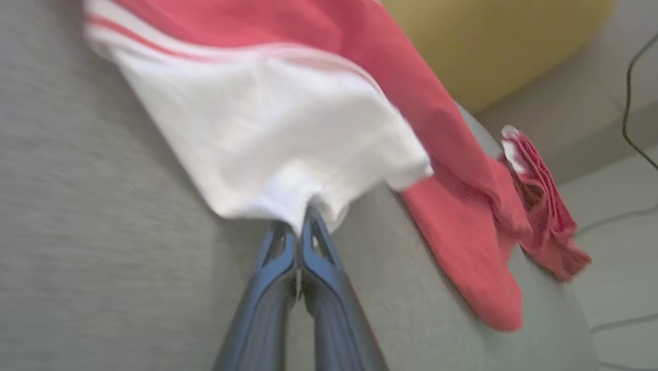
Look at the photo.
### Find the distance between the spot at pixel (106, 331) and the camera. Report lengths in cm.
8.1 cm

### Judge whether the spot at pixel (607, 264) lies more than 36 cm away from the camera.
Yes

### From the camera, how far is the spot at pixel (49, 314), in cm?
7.3 cm

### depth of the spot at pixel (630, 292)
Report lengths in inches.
27.9 in

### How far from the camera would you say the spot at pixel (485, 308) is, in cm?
20.7 cm

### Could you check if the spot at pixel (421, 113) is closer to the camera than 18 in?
Yes

